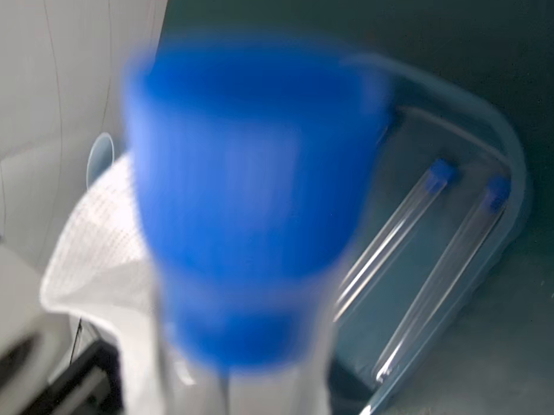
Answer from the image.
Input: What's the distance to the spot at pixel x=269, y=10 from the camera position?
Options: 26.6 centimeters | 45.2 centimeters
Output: 45.2 centimeters
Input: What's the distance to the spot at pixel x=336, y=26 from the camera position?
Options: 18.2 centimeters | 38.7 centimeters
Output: 38.7 centimeters
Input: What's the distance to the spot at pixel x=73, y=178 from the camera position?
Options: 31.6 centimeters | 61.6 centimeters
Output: 61.6 centimeters
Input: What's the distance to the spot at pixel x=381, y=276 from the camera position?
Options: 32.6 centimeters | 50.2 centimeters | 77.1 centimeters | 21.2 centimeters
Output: 32.6 centimeters
